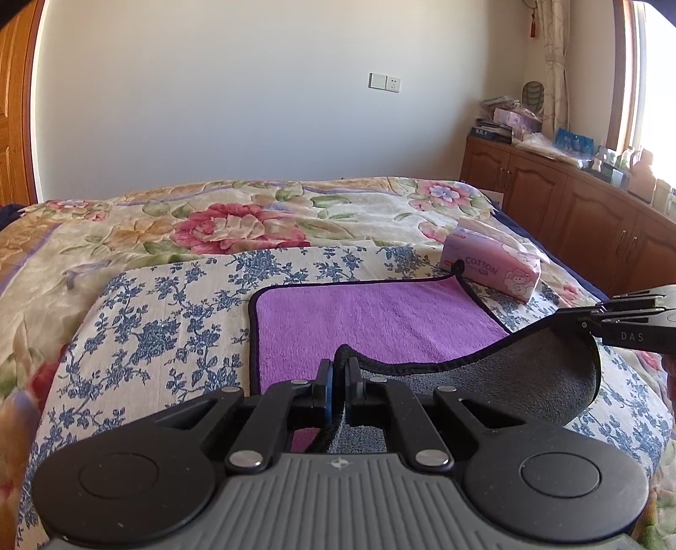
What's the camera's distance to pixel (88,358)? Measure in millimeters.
Roughly 233 millimeters from the viewpoint.
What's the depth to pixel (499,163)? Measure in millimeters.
Around 1430 millimeters.
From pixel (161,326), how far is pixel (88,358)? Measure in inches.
Just about 3.6 inches.
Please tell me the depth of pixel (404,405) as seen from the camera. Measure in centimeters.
It's about 8.4 centimeters away.
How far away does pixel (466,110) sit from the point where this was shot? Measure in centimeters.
It's roughly 154.1 centimeters from the lens.
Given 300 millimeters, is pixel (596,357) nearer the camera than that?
Yes.
